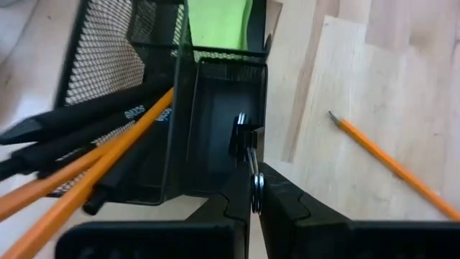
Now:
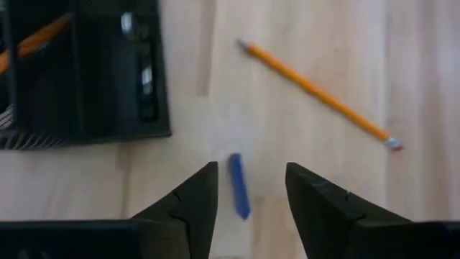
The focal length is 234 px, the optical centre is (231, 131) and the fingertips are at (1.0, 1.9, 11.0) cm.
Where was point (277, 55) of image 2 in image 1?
[367, 135]
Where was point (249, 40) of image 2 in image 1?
[339, 115]
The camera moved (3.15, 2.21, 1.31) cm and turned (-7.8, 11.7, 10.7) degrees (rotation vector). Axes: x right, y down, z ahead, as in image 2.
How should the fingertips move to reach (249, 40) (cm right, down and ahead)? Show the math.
Match in image 1: (339, 115)
Lens distortion: small
Corrected for the turn = (339, 115) rotated by (7.8, -11.7, -10.7) degrees = (280, 70)
Disparity in x = 280 - 249 = 31 px
Pixels from centre = 280 - 231 = 49 px
Depth = (focal length × move right - pixels from centre × move ahead) / disparity = (234 × 3.15 - 49 × 1.31) / 31 = (737.1 - 64.19) / 31 = 672.91 / 31 = 21.7 cm
Right of the camera = (x - centre x) × depth / focal length = (249 - 231) × 21.7 / 234 = 1.7 cm
Down from the camera = (y - centre y) × depth / focal length = (40 - 131) × 21.7 / 234 = -8.4 cm
From the fingertips = (right, down, depth) - fingertips = (1.7, -8.4, 21.7) - (1.0, 1.9, 11.0) = (0.7, -10.3, 10.7) cm
Would the fingertips close on that exact spot? no
